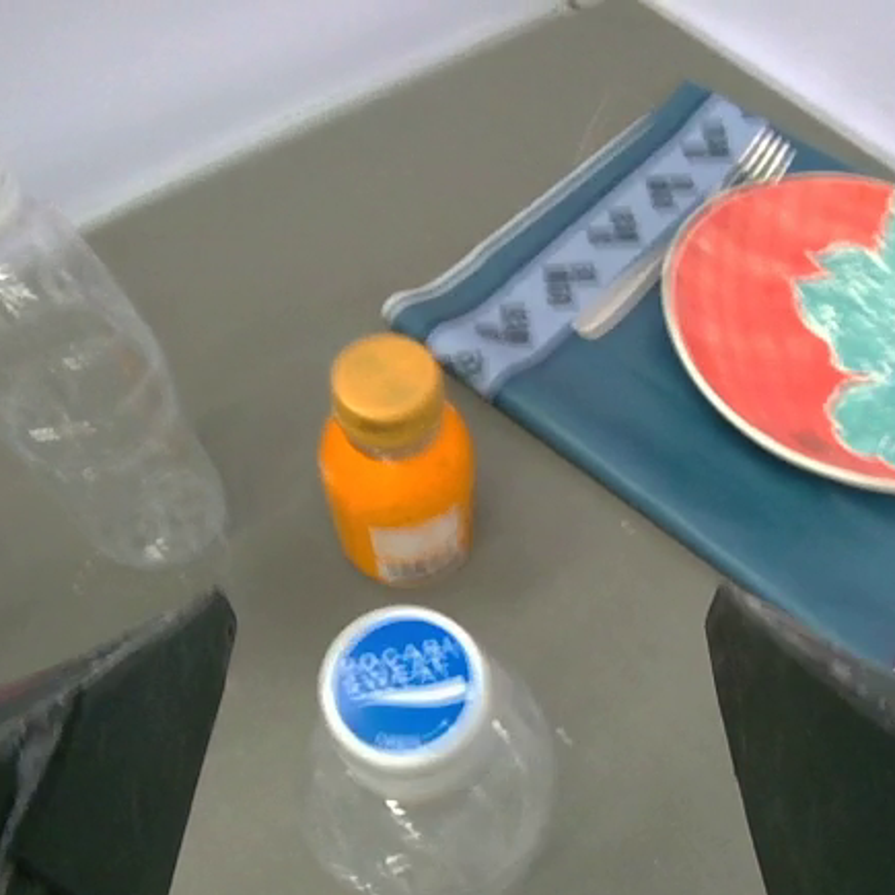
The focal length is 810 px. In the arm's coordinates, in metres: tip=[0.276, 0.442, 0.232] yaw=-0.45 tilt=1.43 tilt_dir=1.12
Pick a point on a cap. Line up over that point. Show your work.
Cap: pixel (387, 381)
Spot straight below the gripper: (469, 611)
Gap right in the picture ≈ -0.030 m
Gap up in the picture ≈ 0.128 m
Picture right, in the arm's axes = (cos(yaw), sin(yaw)) = (cos(-0.45), sin(-0.45)) = (0.900, -0.435)
Picture up, in the arm's axes = (-sin(yaw), cos(yaw)) = (0.435, 0.900)
Move = gap right × picture right + gap up × picture up = -0.030 × (0.900, -0.435) + 0.128 × (0.435, 0.900) = (0.029, 0.128) m
New position = tip + move = (0.276, 0.442) + (0.029, 0.128) = (0.305, 0.570) m
Length of the move = √(0.029² + 0.128²) = 0.131 m
Lined up before moving (within 0.02 m)? 0.131 ≥ 0.02, so no
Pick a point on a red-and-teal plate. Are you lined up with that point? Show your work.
Red-and-teal plate: pixel (863, 328)
Spot straight below the gripper: (469, 611)
Gap right in the picture ≈ 0.218 m
Gap up in the picture ≈ 0.257 m
Picture right, in the arm's axes = (cos(yaw), sin(yaw)) = (cos(-0.45), sin(-0.45)) = (0.900, -0.435)
Picture up, in the arm's axes = (-sin(yaw), cos(yaw)) = (0.435, 0.900)
Move = gap right × picture right + gap up × picture up = 0.218 × (0.900, -0.435) + 0.257 × (0.435, 0.900) = (0.308, 0.136) m
New position = tip + move = (0.276, 0.442) + (0.308, 0.136) = (0.584, 0.578) m
Length of the move = √(0.308² + 0.136²) = 0.337 m
Lined up (within 0.02 m)? 0.337 ≥ 0.02, so no
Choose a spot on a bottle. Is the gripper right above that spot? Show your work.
Bottle: pixel (29, 330)
Spot straight below the gripper: (469, 611)
Gap right in the picture ≈ -0.136 m
Gap up in the picture ≈ 0.112 m
Picture right, in the arm's axes = (cos(yaw), sin(yaw)) = (cos(-0.45), sin(-0.45)) = (0.900, -0.435)
Picture up, in the arm's axes = (-sin(yaw), cos(yaw)) = (0.435, 0.900)
Move = gap right × picture right + gap up × picture up = -0.136 × (0.900, -0.435) + 0.112 × (0.435, 0.900) = (-0.074, 0.160) m
New position = tip + move = (0.276, 0.442) + (-0.074, 0.160) = (0.202, 0.602) m
Length of the move = √((-0.074)² + 0.160²) = 0.176 m
Lined up (within 0.02 m)? 0.176 ≥ 0.02, so no
